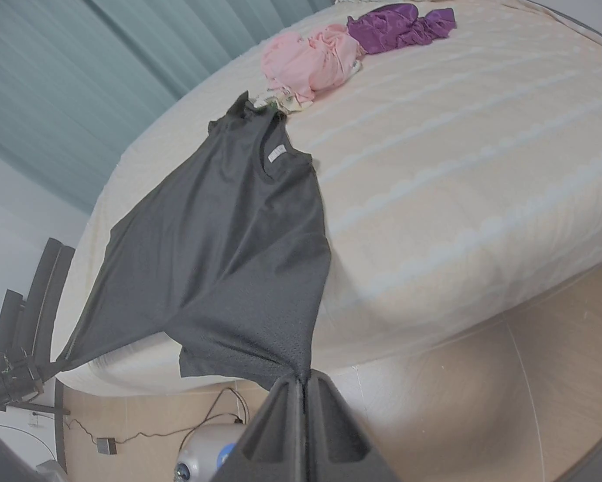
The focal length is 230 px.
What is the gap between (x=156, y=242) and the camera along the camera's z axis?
37.8 centimetres

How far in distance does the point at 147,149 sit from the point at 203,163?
70.0 cm

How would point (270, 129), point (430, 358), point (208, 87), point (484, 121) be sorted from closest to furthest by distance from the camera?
point (484, 121)
point (270, 129)
point (430, 358)
point (208, 87)

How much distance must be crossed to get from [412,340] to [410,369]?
32.8 cm

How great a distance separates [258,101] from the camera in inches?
16.67

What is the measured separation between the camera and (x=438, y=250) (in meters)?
0.181

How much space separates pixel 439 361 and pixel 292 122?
0.598 meters

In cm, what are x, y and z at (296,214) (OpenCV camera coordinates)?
(-0.5, -3.0, 25.5)

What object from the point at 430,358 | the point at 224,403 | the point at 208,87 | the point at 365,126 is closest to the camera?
the point at 365,126

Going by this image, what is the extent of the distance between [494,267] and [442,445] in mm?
478

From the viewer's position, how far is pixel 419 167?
22.2 centimetres

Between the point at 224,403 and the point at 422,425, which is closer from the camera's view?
the point at 422,425

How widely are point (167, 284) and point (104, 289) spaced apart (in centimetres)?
26.6

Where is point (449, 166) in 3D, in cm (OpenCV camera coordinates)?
(15.6, -8.0, 20.7)

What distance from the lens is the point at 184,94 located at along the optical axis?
1.407 m

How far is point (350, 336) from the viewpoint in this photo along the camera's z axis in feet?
0.693

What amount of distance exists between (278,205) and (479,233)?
0.212m

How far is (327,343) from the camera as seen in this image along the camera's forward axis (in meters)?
0.218

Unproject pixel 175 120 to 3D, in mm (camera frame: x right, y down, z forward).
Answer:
(-560, -550, 872)

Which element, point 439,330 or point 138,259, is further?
point 138,259

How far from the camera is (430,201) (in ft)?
0.656

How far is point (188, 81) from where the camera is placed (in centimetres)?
134.2

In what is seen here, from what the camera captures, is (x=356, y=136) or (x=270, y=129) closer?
(x=356, y=136)
